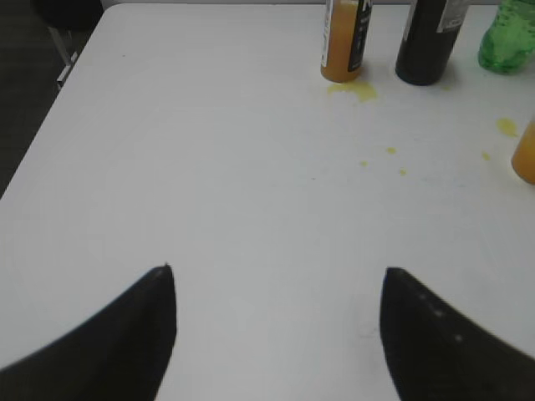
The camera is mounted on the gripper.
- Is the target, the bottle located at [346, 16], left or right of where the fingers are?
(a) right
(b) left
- a
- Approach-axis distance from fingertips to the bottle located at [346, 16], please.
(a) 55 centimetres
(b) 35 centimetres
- b
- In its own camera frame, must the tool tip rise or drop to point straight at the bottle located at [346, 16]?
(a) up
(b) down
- a
